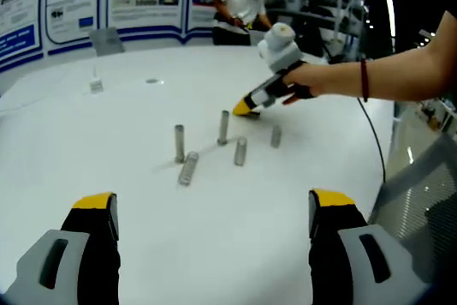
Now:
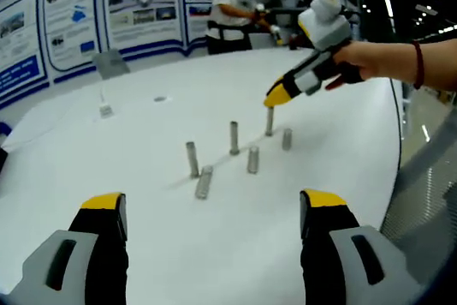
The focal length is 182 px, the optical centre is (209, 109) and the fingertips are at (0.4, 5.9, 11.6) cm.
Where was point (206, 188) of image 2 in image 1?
[190, 175]
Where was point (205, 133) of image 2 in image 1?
[195, 118]
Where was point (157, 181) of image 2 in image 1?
[141, 162]
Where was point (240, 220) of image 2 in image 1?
[222, 211]
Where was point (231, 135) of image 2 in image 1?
[221, 124]
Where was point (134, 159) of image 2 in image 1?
[120, 138]
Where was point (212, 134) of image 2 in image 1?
[202, 119]
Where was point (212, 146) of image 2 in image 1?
[200, 132]
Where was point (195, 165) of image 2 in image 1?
[181, 150]
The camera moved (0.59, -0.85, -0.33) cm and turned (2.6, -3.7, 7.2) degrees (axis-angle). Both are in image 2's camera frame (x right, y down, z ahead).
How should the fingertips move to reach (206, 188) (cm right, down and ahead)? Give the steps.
Match in image 1: (190, 175)
Lens distortion: small
With the camera's turn undone = (190, 175) rotated by (-2.6, 3.7, -7.2) degrees = (211, 185)
Parallax in x = 211 - 206 = 5 px, too small to triangulate
Depth by eye ~ 22.6 cm
Right of the camera ~ -0.4 cm
Down from the camera ~ 10.6 cm
From the fingertips = (right, down, depth) - fingertips = (-0.4, 10.6, 22.6) - (0.4, 5.9, 11.6) = (-0.8, 4.7, 11.0) cm
Would the fingertips close on that exact spot? no
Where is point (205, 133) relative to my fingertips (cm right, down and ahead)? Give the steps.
Match in image 1: (195, 118)
Lens distortion: small
With the camera's turn undone = (195, 118) rotated by (-2.6, 3.7, -7.2) degrees = (208, 127)
Parallax in y = 127 - 133 = -6 px, too small to triangulate
Depth by eye ~ 36.1 cm
Right of the camera = (x - centre x) * depth / focal length = (205 - 209) * 36.1 / 182 = -0.8 cm
Down from the camera = (y - centre y) * depth / focal length = (133 - 109) * 36.1 / 182 = 4.8 cm
From the fingertips = (right, down, depth) - fingertips = (-0.8, 4.8, 36.1) - (0.4, 5.9, 11.6) = (-1.2, -1.1, 24.5) cm
Would the fingertips close on that exact spot? no
